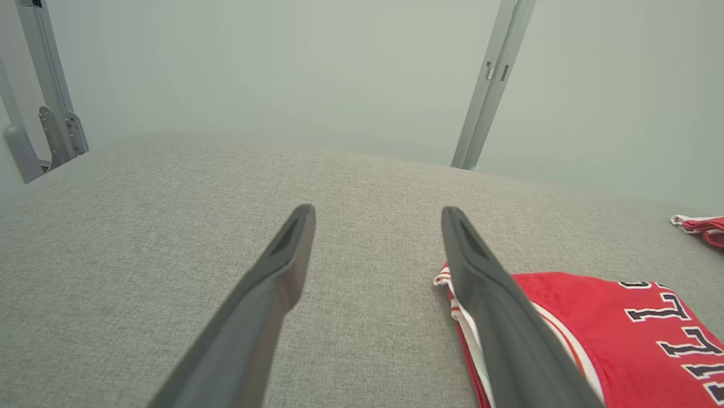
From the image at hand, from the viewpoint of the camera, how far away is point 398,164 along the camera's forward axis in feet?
1.519

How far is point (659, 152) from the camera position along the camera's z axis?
79.4cm

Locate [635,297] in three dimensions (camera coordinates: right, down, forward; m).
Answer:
(0.224, 0.076, 0.245)

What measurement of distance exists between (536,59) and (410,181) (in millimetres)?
527

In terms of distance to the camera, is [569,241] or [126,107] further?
[126,107]

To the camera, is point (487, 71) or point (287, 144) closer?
point (287, 144)

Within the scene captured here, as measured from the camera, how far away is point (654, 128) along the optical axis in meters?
0.761

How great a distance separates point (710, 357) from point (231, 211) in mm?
403

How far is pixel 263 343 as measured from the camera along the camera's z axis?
68 millimetres

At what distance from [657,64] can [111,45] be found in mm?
1255

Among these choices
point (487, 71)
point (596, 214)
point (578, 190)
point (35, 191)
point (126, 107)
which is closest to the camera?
point (35, 191)

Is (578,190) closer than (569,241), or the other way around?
(569,241)

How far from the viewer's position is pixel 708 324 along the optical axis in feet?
0.883

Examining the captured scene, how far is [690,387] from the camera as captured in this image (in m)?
0.182

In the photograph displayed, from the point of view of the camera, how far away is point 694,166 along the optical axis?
2.655 feet

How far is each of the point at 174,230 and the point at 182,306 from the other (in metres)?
0.088

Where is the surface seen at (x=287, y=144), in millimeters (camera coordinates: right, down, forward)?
(-113, -92, 482)

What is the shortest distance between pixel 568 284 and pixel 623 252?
0.166m

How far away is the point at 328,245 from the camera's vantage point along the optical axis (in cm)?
28.7

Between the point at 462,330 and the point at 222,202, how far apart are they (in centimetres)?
25.3

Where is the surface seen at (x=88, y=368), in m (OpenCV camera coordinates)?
(-0.162, 0.098, 0.182)

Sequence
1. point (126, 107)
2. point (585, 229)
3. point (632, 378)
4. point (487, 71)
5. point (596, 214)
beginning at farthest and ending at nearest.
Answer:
point (126, 107) > point (487, 71) > point (596, 214) > point (585, 229) > point (632, 378)

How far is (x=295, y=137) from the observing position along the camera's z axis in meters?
0.796
